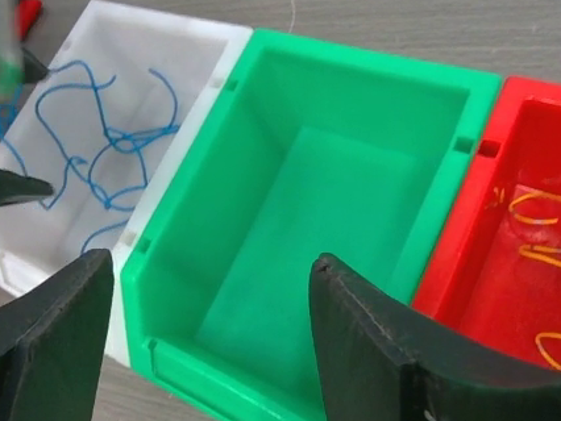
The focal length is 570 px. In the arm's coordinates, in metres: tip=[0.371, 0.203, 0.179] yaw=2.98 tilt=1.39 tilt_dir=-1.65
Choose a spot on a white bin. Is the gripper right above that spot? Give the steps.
White bin: at (145, 46)
Going straight down, the gripper lands at: (336, 378)
Offset right in the picture ≈ -0.085 m
Offset up in the picture ≈ 0.192 m
Picture right, in the arm's axes = (cos(yaw), sin(yaw)) = (cos(2.98), sin(2.98)) = (-0.987, 0.161)
Picture up, in the arm's axes = (-sin(yaw), cos(yaw)) = (-0.161, -0.987)
Move = offset right × picture right + offset up × picture up = -0.085 × (-0.987, 0.161) + 0.192 × (-0.161, -0.987) = (0.053, -0.203) m
New position = tip + move = (0.371, 0.203) + (0.053, -0.203) = (0.424, 0.000) m
Length of the move = √(0.053² + (-0.203)²) = 0.210 m
Lined up (within 0.02 m)? 0.210 ≥ 0.02, so no
